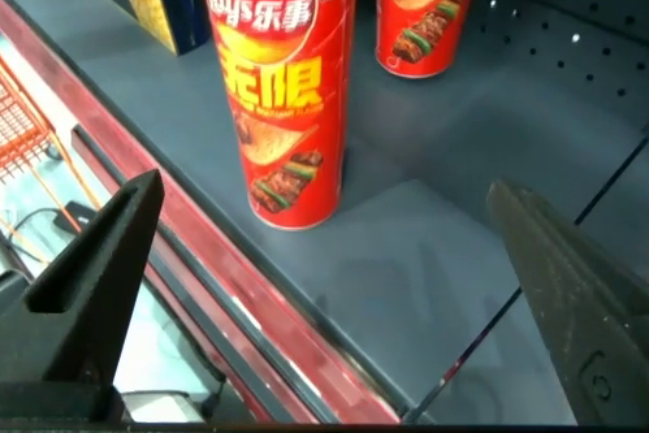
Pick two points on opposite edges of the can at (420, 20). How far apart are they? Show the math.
Real size ≈ 6.4 cm
Endpoints: (378, 20), (464, 21)
Size in pixels = √((464 − 378)² + (21 − 20)²) = 86 px
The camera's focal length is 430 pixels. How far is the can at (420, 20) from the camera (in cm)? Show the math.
Distance from the camera = focal length × real size ÷ size in pixels = 430 × 6.4 ÷ 86 = 32.0 cm
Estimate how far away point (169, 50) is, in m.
0.430
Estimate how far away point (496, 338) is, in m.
0.252
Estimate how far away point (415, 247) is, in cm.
28.9
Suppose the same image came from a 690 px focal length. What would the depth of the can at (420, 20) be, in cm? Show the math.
Distance from the camera = focal length × real size ÷ size in pixels = 690 × 6.4 ÷ 86 = 51.3 cm
